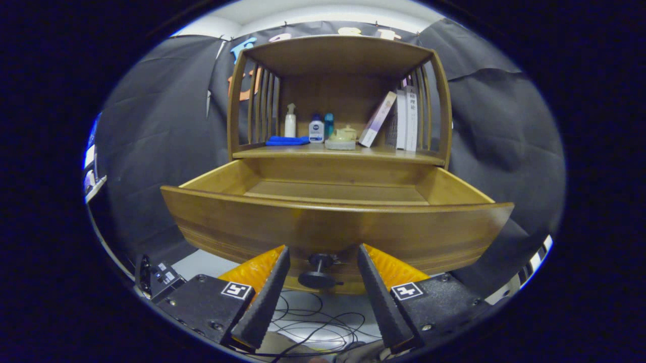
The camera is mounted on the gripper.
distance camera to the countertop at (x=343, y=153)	33.9 cm
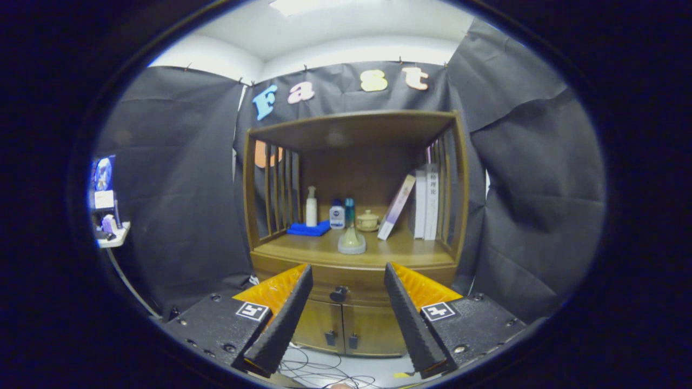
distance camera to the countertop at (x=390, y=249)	44.9 cm
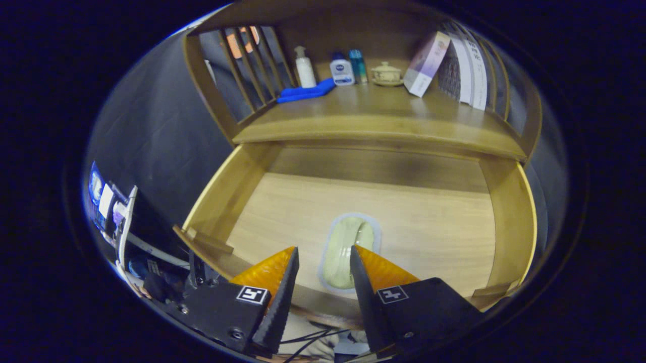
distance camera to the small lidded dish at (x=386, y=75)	29.6 cm
